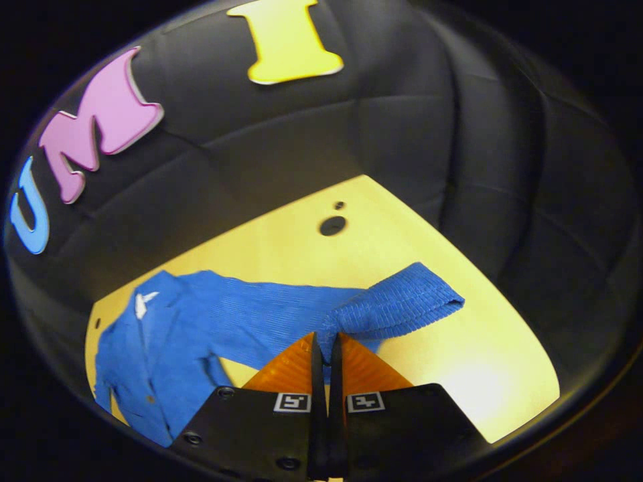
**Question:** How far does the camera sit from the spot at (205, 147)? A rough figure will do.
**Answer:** 32 cm

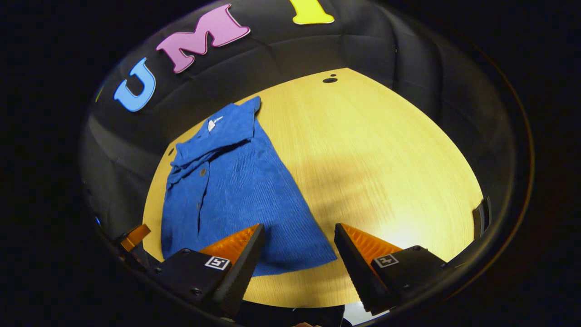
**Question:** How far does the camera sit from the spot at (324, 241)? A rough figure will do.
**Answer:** 15 cm

